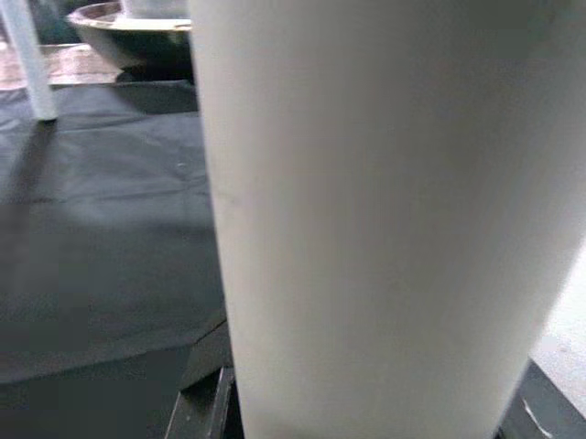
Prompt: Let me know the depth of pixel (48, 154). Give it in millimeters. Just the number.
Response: 320

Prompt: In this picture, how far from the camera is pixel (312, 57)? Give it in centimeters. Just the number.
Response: 4.1

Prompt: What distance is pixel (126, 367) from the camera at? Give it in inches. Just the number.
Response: 7.1

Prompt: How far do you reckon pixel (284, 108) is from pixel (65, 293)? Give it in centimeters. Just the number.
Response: 22.1

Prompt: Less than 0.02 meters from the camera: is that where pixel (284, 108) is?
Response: no

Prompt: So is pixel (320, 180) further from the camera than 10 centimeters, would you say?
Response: no

